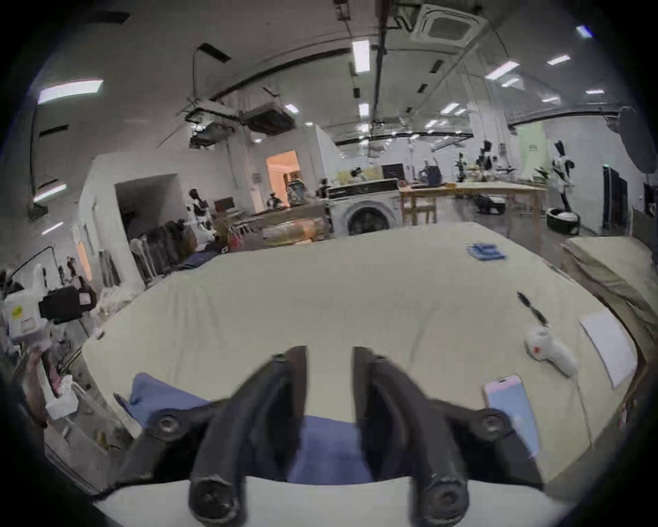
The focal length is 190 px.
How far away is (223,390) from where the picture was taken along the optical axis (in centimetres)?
30.2

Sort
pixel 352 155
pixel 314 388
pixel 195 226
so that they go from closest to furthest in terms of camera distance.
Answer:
pixel 314 388 < pixel 195 226 < pixel 352 155

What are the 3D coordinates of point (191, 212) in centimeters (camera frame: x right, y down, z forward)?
(-284.7, -105.1, 330.4)

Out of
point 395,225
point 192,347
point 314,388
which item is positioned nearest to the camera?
point 314,388

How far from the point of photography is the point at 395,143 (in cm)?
689.0

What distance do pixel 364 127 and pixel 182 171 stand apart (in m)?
7.001

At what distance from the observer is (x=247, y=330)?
1.560ft

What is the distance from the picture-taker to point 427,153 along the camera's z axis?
671.2cm

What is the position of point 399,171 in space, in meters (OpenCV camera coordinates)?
(2.928, -3.844, 7.187)

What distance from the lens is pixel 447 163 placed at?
6204 millimetres

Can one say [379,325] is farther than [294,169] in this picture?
No

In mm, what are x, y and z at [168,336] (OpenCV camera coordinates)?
(-529, 240, 472)

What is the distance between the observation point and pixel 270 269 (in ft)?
2.828

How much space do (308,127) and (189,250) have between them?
5.286m

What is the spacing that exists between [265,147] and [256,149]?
1.209ft

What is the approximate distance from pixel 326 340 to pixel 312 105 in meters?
9.243

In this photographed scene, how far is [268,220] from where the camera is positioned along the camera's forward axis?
1798 mm

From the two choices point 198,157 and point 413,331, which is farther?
point 198,157

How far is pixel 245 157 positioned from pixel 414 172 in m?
6.625

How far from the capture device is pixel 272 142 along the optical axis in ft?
19.067

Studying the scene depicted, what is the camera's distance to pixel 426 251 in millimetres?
717

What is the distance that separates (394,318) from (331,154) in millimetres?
8091
